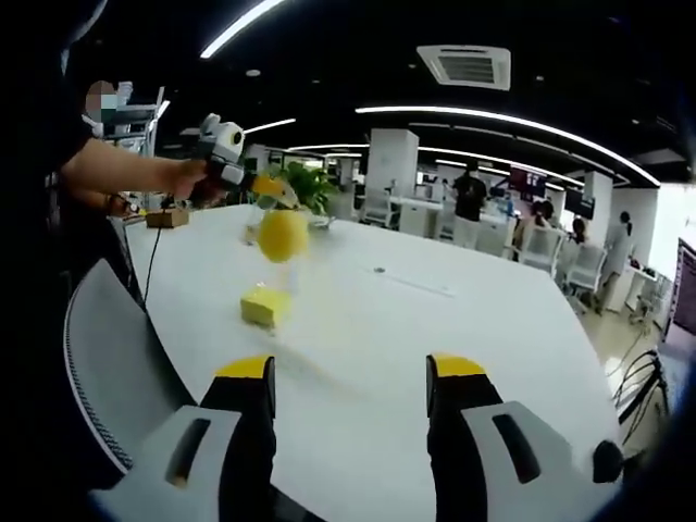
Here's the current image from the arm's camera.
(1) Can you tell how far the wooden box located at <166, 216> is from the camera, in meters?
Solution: Approximately 0.991 meters
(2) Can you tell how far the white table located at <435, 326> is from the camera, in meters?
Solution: Approximately 0.437 meters
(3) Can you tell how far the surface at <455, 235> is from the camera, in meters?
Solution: Approximately 2.758 meters
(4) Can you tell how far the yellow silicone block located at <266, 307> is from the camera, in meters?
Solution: Approximately 0.390 meters
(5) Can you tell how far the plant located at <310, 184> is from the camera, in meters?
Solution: Approximately 0.879 meters
